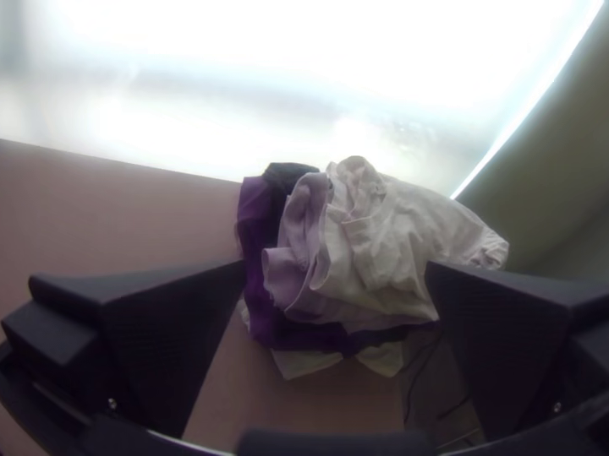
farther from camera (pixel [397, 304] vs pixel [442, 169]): pixel [442, 169]
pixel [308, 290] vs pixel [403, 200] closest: pixel [308, 290]
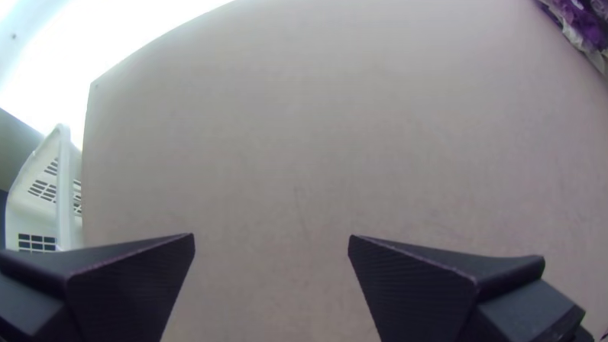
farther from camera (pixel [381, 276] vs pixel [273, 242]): pixel [273, 242]
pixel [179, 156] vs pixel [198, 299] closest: pixel [198, 299]
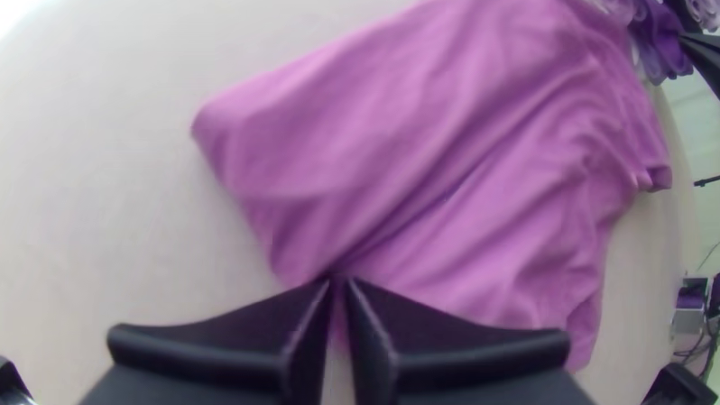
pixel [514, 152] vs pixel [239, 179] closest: pixel [239, 179]
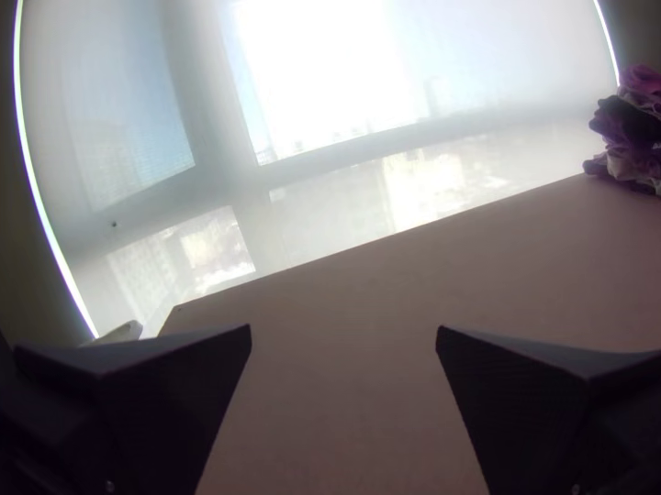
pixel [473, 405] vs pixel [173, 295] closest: pixel [473, 405]
